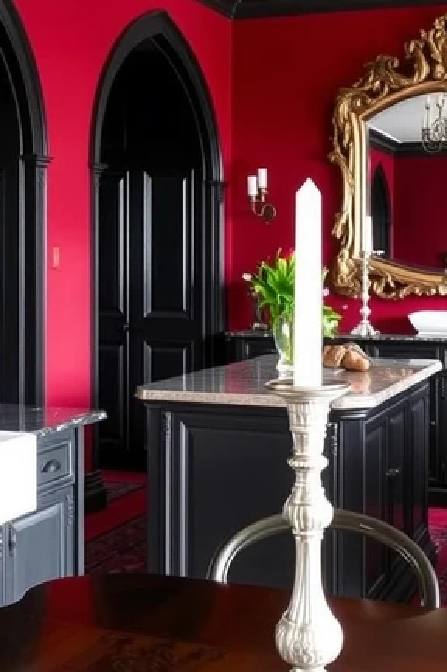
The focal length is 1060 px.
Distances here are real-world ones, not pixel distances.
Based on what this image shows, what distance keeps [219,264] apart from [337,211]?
0.81 metres

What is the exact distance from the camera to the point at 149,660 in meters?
1.49

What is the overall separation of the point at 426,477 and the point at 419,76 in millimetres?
2603

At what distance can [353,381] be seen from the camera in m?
3.84

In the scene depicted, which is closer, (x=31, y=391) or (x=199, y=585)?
(x=199, y=585)

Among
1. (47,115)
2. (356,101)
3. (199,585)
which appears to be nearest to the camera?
(199,585)

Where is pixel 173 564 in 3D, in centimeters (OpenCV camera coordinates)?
(-18, 82, 390)

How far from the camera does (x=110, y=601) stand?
5.72 ft

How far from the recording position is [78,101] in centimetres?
501

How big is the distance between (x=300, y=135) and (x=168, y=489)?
11.2 ft

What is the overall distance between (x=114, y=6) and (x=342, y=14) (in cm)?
181

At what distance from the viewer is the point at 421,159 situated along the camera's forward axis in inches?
254

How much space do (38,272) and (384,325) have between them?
2.56m

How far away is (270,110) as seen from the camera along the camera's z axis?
6735mm

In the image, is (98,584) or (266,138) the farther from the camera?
(266,138)

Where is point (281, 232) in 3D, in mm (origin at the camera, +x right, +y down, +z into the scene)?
(373, -667, 6729)

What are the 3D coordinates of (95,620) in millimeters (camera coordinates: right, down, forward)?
(-195, 431, 1655)

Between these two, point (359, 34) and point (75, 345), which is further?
point (359, 34)

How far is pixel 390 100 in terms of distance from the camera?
20.8 ft

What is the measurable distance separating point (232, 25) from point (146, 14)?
1.31 metres

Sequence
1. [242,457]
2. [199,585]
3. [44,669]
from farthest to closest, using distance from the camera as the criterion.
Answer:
[242,457]
[199,585]
[44,669]

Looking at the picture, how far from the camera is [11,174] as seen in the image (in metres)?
4.73

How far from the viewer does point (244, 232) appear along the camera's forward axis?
6834mm
